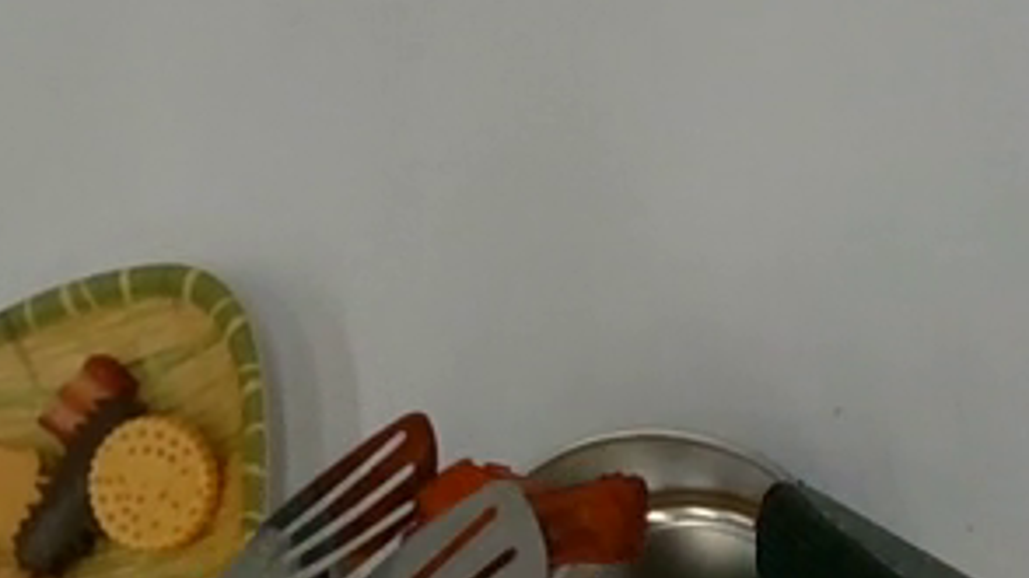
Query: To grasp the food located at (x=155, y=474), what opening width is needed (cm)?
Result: 4.8 cm wide.
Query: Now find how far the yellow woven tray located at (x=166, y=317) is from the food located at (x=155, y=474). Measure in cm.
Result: ~6.6 cm
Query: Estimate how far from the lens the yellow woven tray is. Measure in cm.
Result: The yellow woven tray sits about 52.3 cm away.
